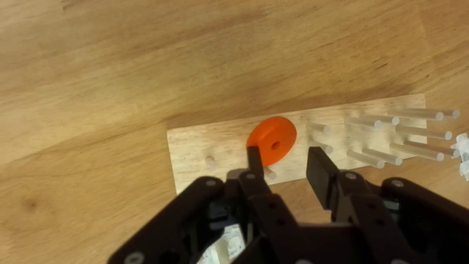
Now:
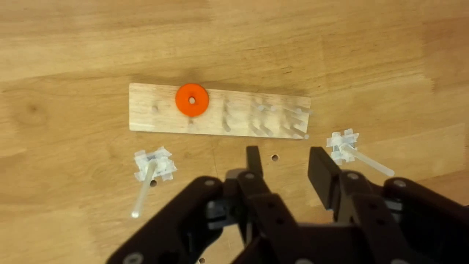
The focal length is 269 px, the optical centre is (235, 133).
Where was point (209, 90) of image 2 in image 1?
[283, 115]
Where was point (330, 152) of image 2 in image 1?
[458, 163]
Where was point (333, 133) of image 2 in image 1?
[458, 137]
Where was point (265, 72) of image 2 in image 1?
[353, 72]
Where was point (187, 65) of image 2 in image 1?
[244, 87]
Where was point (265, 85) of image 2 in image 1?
[355, 90]
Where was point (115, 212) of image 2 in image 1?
out of view
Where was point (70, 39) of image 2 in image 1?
[69, 88]
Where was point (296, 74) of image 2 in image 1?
[394, 66]
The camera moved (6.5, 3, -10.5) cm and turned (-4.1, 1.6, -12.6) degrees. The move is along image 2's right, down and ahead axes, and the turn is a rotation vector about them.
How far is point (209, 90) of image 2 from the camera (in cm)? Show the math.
Same point in image 1: (283, 115)
Lens distortion: small
With the camera's turn undone = (283, 115) rotated by (4.1, -1.6, 12.6) degrees = (280, 106)
Shift in x = 280 − 209 = 71 px
Pixels from centre = 280 − 235 = 45 px
Depth = (focal length × move right − pixels from centre × move ahead) / shift = (269 × 6.5 − 45 × (-10.5)) / 71 = (1748.5 − (-472.5)) / 71 = 2221 / 71 = 31.3 cm
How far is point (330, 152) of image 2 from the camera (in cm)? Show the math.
Same point in image 1: (458, 163)
Lens distortion: small
With the camera's turn undone = (458, 163) rotated by (4.1, -1.6, 12.6) degrees = (434, 189)
Shift in x = 434 − 330 = 104 px
Pixels from centre = 434 − 235 = 199 px
Depth = (focal length × move right − pixels from centre × move ahead) / shift = (269 × 6.5 − 199 × (-10.5)) / 104 = (1748.5 − (-2089.5)) / 104 = 3838 / 104 = 36.9 cm
